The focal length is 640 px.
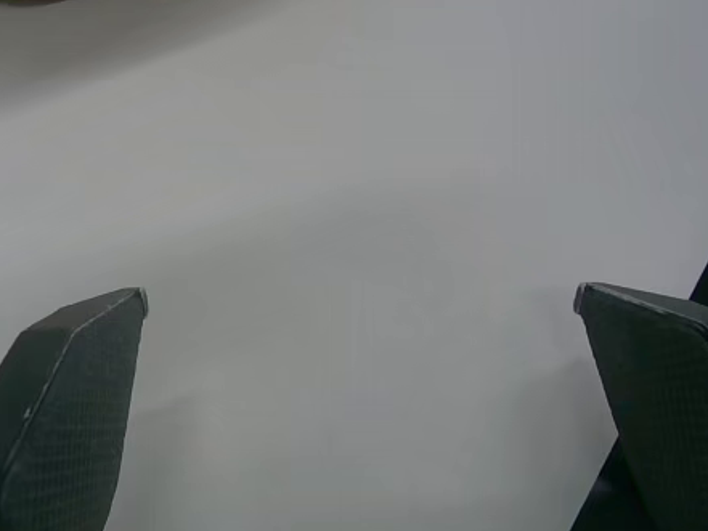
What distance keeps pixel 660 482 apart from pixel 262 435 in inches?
2.56

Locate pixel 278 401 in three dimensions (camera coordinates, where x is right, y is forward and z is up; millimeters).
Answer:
(-15, 121, -26)

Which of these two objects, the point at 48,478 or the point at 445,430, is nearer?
the point at 48,478

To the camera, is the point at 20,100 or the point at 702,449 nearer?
the point at 702,449

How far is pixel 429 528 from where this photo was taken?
109 millimetres

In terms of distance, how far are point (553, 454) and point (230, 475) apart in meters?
0.057

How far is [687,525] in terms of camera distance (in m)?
0.078

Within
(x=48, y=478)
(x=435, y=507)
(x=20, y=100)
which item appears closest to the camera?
(x=48, y=478)

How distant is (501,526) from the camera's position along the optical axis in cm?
10.9

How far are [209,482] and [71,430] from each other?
4.8cm

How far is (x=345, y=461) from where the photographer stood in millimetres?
115

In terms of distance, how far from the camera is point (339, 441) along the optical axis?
11.7 centimetres

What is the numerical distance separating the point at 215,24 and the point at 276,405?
12.9 centimetres

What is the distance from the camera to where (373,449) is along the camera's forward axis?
0.381 ft

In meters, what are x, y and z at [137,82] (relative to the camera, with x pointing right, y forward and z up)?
(-0.064, 0.182, 0.054)

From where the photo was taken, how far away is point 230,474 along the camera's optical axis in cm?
11.2

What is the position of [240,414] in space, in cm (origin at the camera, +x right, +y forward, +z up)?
(-2.2, 11.9, -2.8)

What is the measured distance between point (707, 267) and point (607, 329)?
5.4 centimetres

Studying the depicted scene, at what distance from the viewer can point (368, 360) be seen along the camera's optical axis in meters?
0.126

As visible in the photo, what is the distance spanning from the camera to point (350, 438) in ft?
0.384

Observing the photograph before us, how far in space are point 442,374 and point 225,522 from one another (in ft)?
0.157

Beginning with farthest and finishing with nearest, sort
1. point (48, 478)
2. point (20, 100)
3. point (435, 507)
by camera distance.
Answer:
point (20, 100) > point (435, 507) > point (48, 478)

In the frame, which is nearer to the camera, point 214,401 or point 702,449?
point 702,449
